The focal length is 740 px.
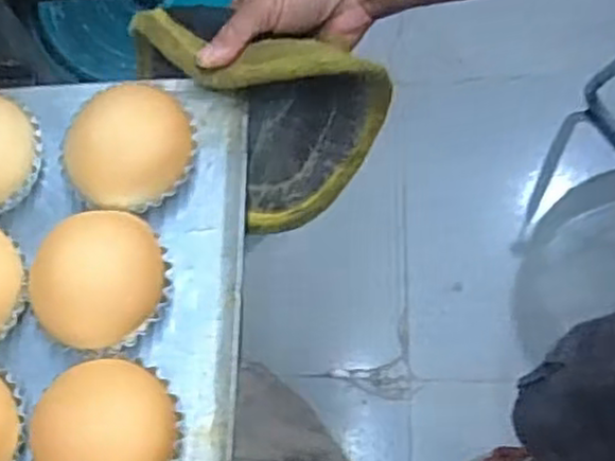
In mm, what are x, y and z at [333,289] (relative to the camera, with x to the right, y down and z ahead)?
(44, 111, 1377)

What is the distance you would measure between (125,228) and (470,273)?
1003mm

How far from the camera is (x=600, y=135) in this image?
142.3 centimetres

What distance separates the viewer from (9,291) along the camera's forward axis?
0.48 metres

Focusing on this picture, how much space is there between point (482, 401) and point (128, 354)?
3.084 ft

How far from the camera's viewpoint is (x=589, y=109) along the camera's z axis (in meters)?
1.43

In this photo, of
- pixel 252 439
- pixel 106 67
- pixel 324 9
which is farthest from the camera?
pixel 106 67

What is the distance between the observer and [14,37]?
0.54 metres

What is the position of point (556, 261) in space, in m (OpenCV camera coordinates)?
(0.425, 0.060, 1.390)

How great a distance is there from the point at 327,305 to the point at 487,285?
0.28m

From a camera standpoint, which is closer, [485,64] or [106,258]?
[106,258]

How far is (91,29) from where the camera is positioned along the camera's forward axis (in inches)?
39.92

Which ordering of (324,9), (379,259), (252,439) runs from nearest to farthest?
(252,439), (324,9), (379,259)

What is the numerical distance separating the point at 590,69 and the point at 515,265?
1.180 ft

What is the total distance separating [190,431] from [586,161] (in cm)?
113.3

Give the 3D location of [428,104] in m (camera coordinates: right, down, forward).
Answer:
(0.216, -0.229, 1.458)

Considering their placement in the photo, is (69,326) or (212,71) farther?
(212,71)

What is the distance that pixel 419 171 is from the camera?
1449mm

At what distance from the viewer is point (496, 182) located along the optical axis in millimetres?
1437

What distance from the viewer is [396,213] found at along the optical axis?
143.1 cm

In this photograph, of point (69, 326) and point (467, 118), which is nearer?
point (69, 326)

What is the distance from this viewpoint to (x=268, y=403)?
465 mm

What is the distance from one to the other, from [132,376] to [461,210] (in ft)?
3.51
